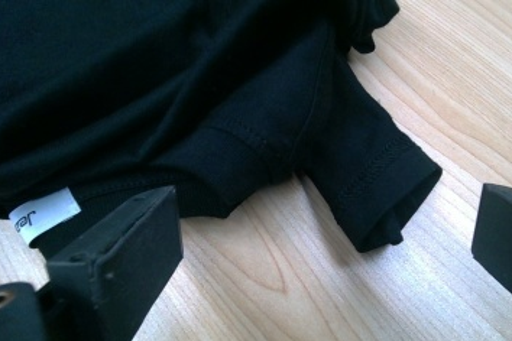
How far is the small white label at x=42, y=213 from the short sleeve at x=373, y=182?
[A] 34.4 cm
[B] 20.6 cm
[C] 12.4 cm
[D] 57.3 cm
C
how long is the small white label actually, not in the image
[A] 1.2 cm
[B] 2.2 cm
B
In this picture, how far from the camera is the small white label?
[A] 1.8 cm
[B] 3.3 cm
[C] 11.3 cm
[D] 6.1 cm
C
